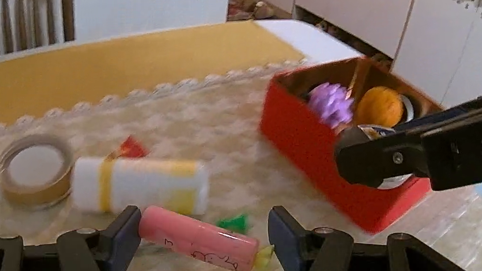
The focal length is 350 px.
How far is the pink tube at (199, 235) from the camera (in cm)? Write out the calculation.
True size ≈ 1.6 cm
Opposite edges: (192, 257), (204, 222)
Size in pixels = sqrt((204 - 192)^2 + (257 - 222)^2) = 37 px
Depth = focal length * true size / size in pixels = 350 * 1.6 / 37 = 15.1 cm
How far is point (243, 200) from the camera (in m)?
0.31
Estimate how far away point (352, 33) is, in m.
2.24
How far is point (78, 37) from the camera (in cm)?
118.2
